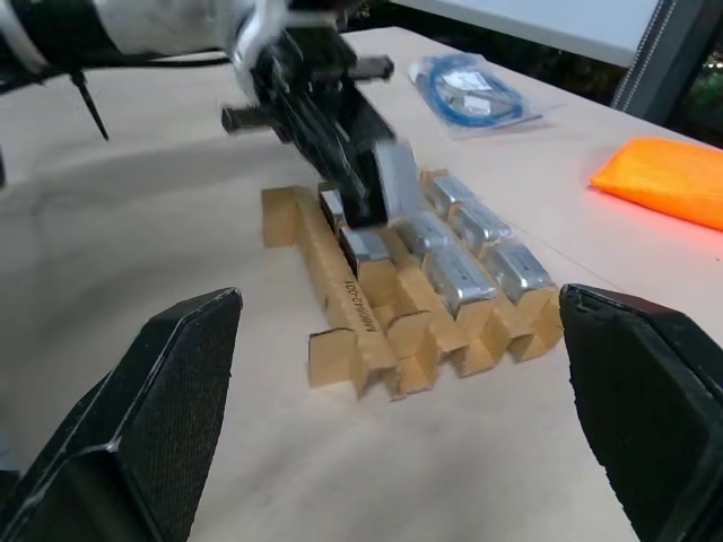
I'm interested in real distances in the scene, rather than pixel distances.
| the spot at [215, 440] → the spot at [164, 481] length | 2.0 cm. |
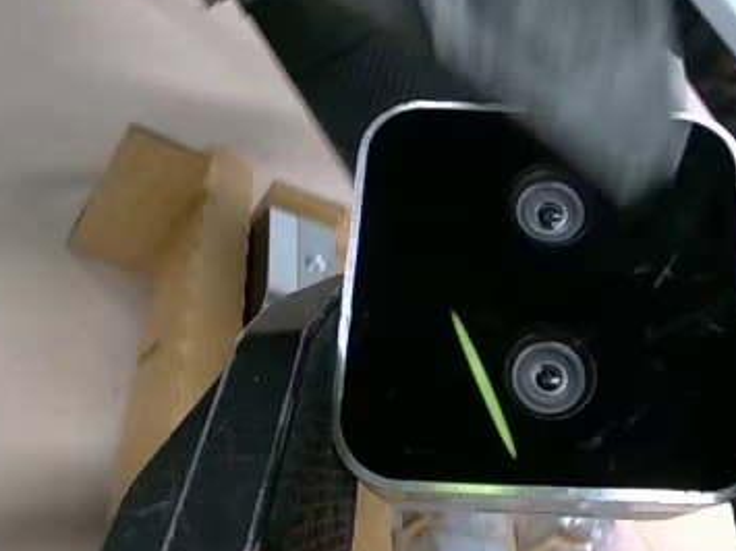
| the spot at [285, 189] → the spot at [256, 514] length | 18.8 cm. |
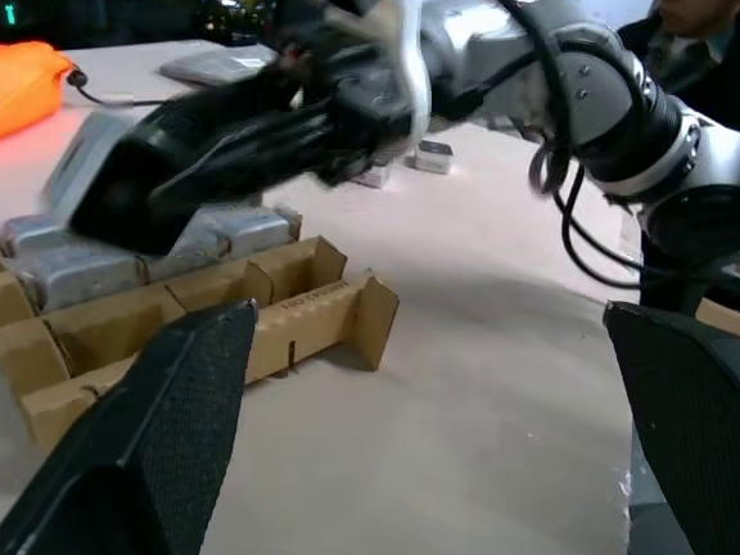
| the spot at [337, 224] → the spot at [520, 379] length | 19.8 cm. |
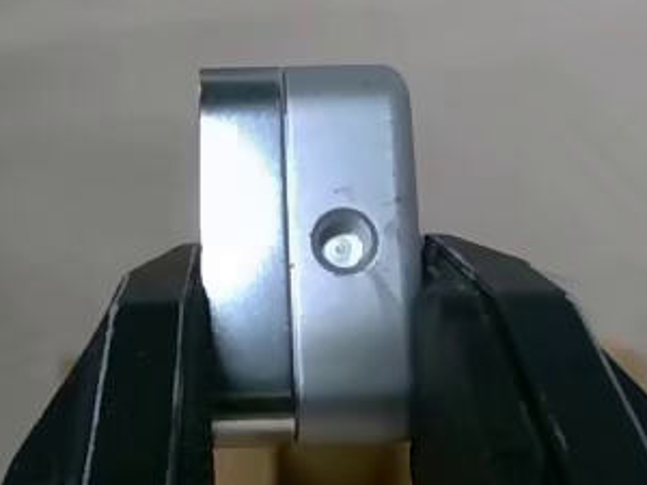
| the spot at [216, 255] → the spot at [264, 98] length | 1.9 cm. |
